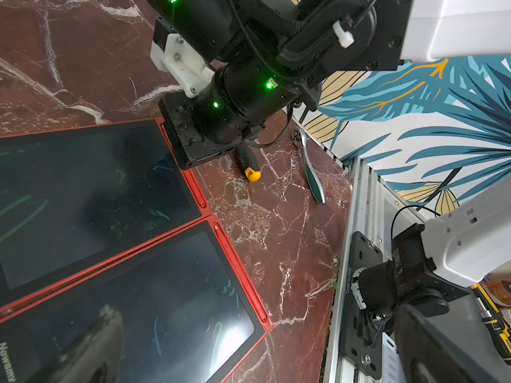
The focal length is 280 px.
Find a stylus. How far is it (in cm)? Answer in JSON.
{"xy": [240, 270], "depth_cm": 33.4}
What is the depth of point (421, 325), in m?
0.08
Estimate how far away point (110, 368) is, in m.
0.09
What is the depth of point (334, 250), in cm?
45.5
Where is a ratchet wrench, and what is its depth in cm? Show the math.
Position in the image: (311, 173)
Opposite edges: (297, 129), (323, 203)
Size in the image = sqrt((323 - 297)^2 + (203 - 129)^2) = 78 px
Real size ≈ 14.0 cm
Distance = focal length * real size / size in the image = 280 * 14.0 / 78 = 50.3 cm
